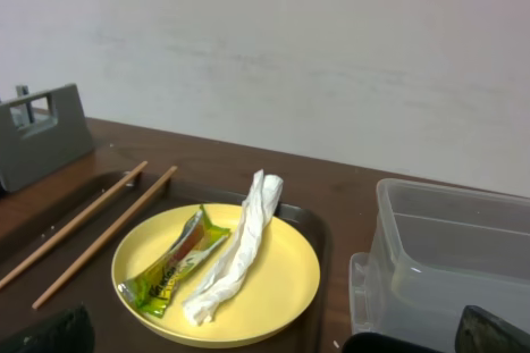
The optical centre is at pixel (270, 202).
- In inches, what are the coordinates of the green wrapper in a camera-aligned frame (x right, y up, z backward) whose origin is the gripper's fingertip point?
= (-3.9, -1.4, -8.0)
